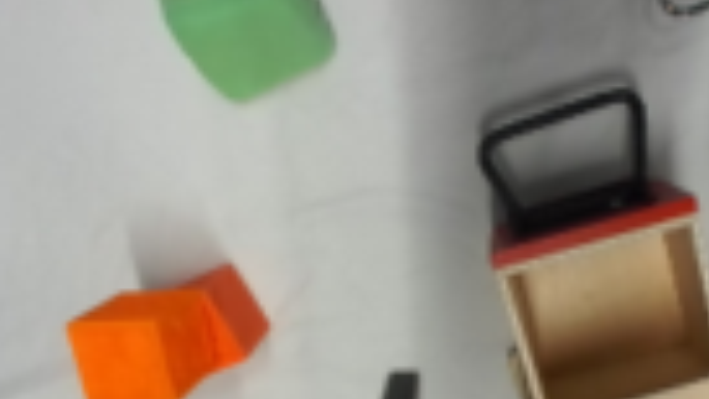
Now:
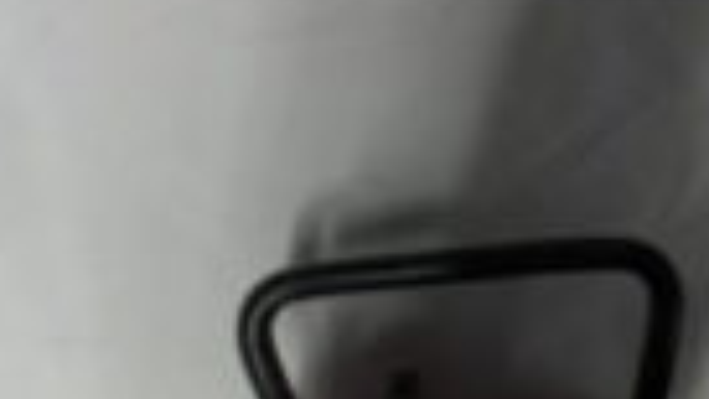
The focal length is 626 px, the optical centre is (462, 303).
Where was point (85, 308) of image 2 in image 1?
[416, 256]
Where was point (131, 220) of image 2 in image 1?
[427, 216]
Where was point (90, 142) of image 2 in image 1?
[407, 191]
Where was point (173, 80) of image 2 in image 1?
[433, 158]
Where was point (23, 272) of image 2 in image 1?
[390, 248]
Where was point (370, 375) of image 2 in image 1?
hidden
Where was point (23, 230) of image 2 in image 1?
[388, 232]
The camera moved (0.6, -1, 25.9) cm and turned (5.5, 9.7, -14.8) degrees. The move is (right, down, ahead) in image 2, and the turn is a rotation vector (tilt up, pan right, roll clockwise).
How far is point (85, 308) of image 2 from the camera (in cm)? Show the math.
Same point in image 1: (416, 256)
Lens distortion: small
Without the rotation = (416, 256) rotated by (-5.5, -9.7, 14.8) degrees = (315, 291)
Disparity in x = 315 - 85 = 230 px
Pixels from centre = 315 - 462 = -147 px
Depth = (focal length · move right - pixels from centre · move ahead) / disparity = (626 · 0.6 - (-147) · 25.9) / 230 = (375.6 - (-3807.3)) / 230 = 4182.9 / 230 = 18.2 cm
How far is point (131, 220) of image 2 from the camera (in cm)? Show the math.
Same point in image 1: (427, 216)
Lens distortion: small
Without the rotation = (427, 216) rotated by (-5.5, -9.7, 14.8) degrees = (337, 255)
Disparity in x = 337 - 131 = 206 px
Pixels from centre = 337 - 462 = -125 px
Depth = (focal length · move right - pixels from centre · move ahead) / disparity = (626 · 0.6 - (-125) · 25.9) / 206 = (375.6 - (-3237.5)) / 206 = 3613.1 / 206 = 17.5 cm
